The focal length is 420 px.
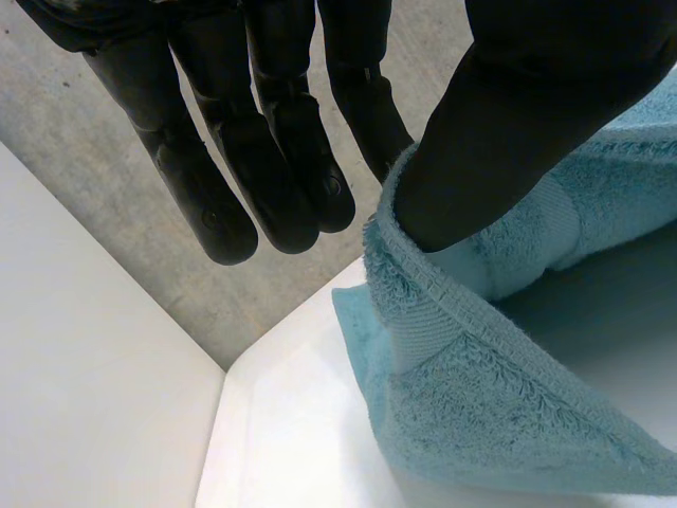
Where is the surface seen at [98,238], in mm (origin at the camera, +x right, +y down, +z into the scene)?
(-368, -29, 631)

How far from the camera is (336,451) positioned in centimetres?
33.1

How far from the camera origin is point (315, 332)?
562 mm

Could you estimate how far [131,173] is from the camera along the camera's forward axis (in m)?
0.622

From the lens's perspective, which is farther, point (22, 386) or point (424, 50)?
point (424, 50)

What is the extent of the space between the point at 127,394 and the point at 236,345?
0.259 m

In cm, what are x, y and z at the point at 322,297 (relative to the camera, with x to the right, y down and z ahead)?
(-2.7, 6.4, 65.5)

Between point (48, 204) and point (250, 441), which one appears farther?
point (48, 204)

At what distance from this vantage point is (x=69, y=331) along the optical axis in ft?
1.424

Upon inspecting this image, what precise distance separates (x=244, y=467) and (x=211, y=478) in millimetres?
52

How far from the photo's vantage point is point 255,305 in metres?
0.689

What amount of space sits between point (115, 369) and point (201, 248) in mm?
248

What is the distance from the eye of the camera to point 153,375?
50.9cm

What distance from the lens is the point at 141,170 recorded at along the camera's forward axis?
2.044 ft

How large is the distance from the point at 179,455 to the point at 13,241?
11.80 inches

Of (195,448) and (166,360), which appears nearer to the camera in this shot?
(195,448)

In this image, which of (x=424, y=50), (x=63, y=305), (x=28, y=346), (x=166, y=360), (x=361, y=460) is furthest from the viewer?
(x=424, y=50)

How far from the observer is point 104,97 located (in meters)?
0.598

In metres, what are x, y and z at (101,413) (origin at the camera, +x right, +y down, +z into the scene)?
(-0.228, 0.149, 0.393)

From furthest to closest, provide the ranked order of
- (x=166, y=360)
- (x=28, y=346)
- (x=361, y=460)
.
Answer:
(x=166, y=360)
(x=28, y=346)
(x=361, y=460)

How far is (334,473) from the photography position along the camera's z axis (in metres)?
0.310

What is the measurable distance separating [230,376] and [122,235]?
274 mm

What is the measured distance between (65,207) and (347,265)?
0.436 m
